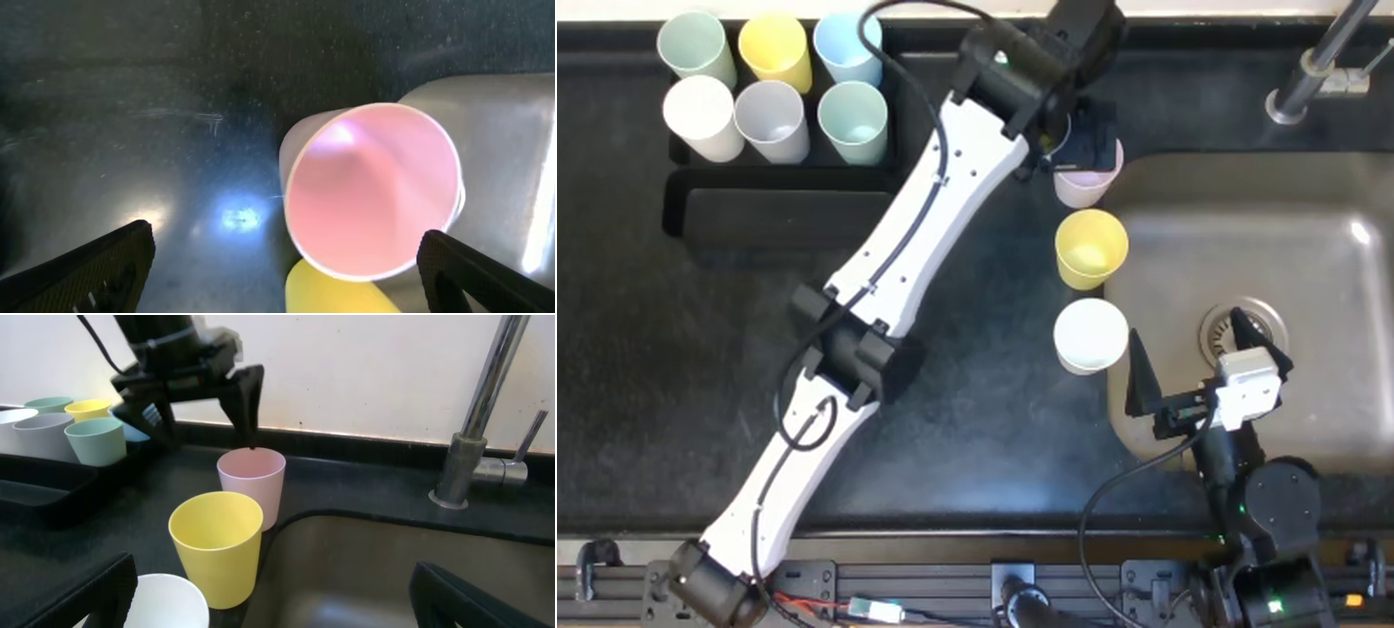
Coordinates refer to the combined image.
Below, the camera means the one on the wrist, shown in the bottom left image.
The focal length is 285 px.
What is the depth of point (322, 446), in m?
0.486
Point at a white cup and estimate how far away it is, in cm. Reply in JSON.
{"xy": [165, 602], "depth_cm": 17.7}
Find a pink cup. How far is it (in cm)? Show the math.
Location: (252, 485)
Opposite edges: (220, 482), (280, 492)
Span in the image = √((280 − 220)² + (492 − 482)²) = 61 px
True span ≈ 6.8 cm
Distance = focal length × true span ÷ span in the image = 285 × 6.8 ÷ 61 = 31.8 cm
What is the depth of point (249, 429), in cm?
27.3
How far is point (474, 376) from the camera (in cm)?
40.3
